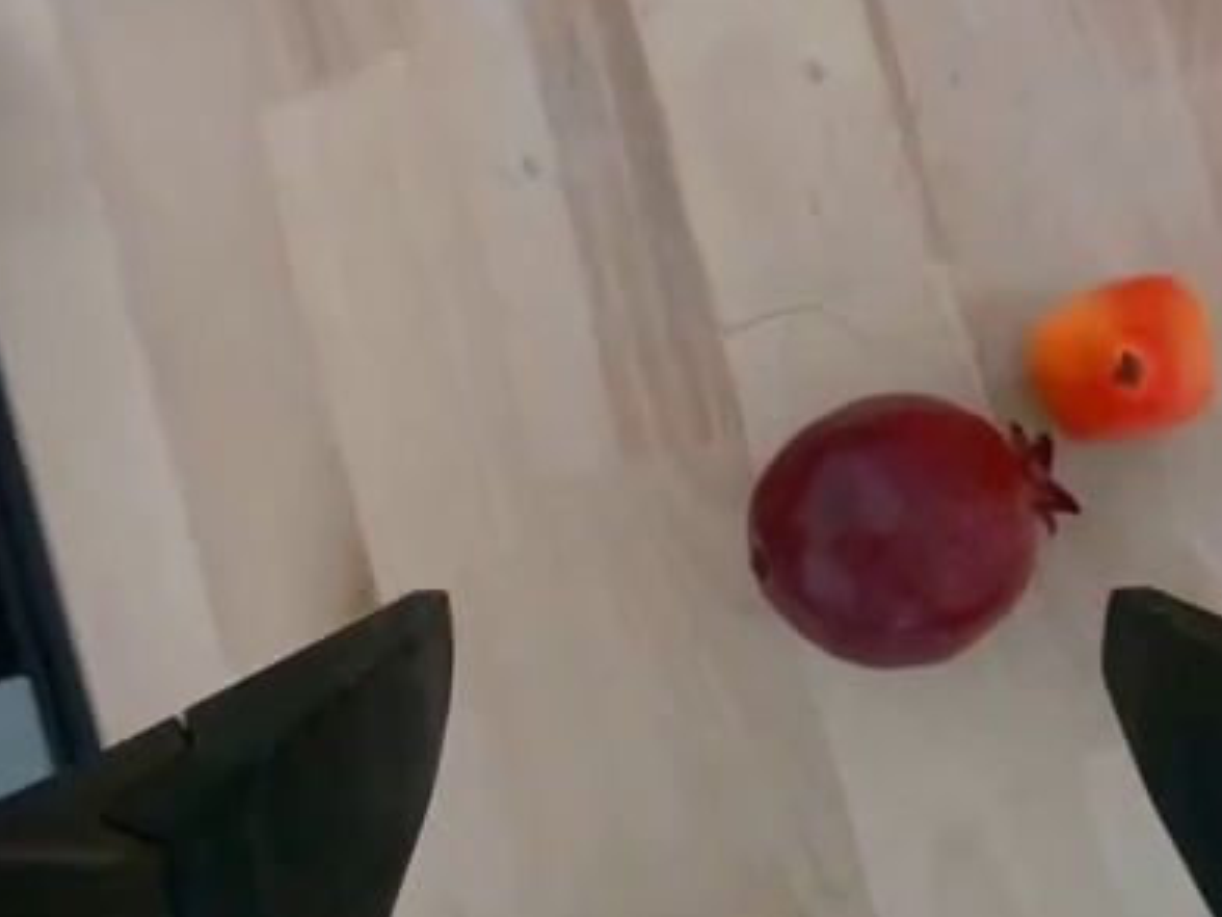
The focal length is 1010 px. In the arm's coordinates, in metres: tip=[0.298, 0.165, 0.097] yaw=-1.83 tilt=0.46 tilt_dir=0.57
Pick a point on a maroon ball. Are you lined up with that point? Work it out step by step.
Maroon ball: at (902, 528)
Going straight down, the gripper lands at: (858, 557)
Gap right in the picture ≈ 0.007 m
Gap up in the picture ≈ 0.005 m
Picture right, in the arm's axes = (cos(yaw), sin(yaw)) = (cos(-1.83), sin(-1.83)) = (-0.256, -0.967)
Picture up, in the arm's axes = (-sin(yaw), cos(yaw)) = (0.967, -0.256)
Move = gap right × picture right + gap up × picture up = 0.007 × (-0.256, -0.967) + 0.005 × (0.967, -0.256) = (0.003, -0.008) m
New position = tip + move = (0.298, 0.165) + (0.003, -0.008) = (0.301, 0.157) m
Distance to move = √(0.003² + (-0.008)²) = 0.009 m
Lined up (within 0.02 m)? 0.009 < 0.02, so yes
